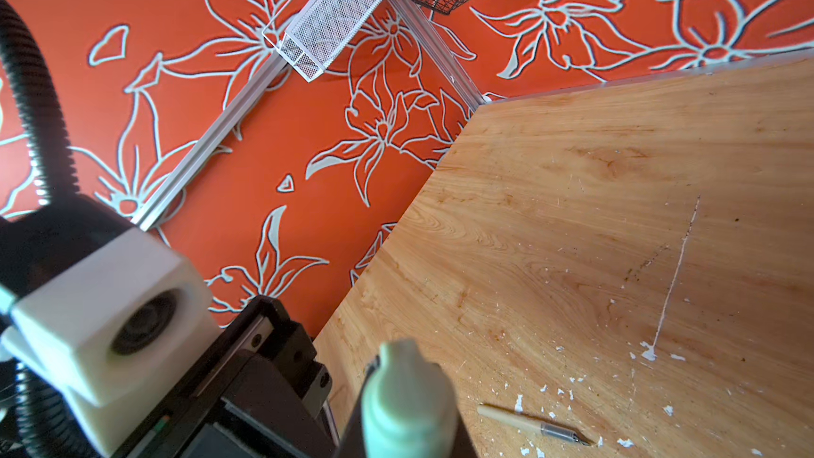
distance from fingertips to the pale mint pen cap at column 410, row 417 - 3.9 cm
